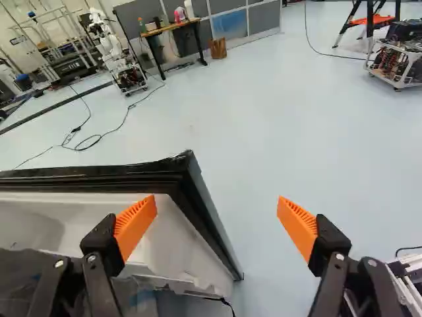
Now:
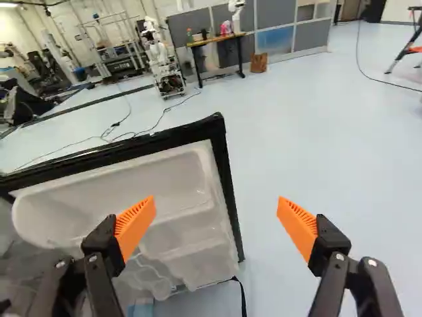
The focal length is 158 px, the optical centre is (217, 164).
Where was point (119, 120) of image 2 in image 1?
[79, 124]
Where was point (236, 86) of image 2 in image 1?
[199, 74]
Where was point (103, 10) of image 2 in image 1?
[39, 7]
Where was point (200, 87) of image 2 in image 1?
[163, 79]
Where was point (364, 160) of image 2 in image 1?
[322, 126]
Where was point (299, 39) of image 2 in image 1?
[253, 22]
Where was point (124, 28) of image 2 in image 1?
[67, 25]
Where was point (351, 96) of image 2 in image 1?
[306, 72]
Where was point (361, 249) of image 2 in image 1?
[327, 197]
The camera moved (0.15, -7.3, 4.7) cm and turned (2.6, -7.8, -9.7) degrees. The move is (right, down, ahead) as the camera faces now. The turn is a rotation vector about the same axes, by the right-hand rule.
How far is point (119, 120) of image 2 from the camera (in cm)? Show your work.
Match in image 1: (79, 124)
Lens distortion: small
With the camera's turn undone = (79, 124) rotated by (-2.6, 7.8, 9.7) degrees = (121, 116)
Disparity in y = 116 − 120 = -4 px, too small to triangulate
Depth by eye ≈ 263.5 cm
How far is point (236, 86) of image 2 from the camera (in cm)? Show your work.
Match in image 1: (199, 74)
Lens distortion: small
With the camera's turn undone = (199, 74) rotated by (-2.6, 7.8, 9.7) degrees = (235, 83)
Disparity in y = 83 − 86 = -3 px, too small to triangulate
Depth by eye ≈ 289.3 cm
